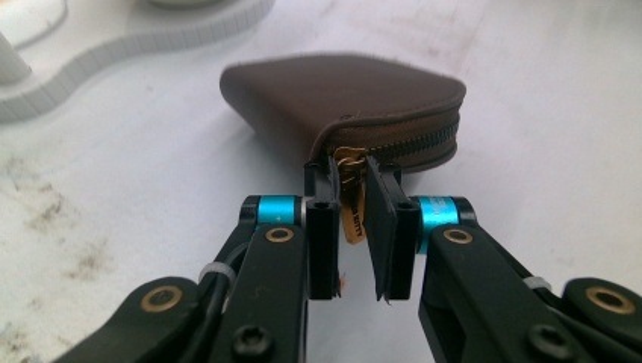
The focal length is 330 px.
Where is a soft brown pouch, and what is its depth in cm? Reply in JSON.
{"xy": [344, 94], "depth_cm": 14.7}
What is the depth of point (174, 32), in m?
0.235
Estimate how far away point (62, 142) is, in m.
0.186
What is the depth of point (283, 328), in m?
0.049
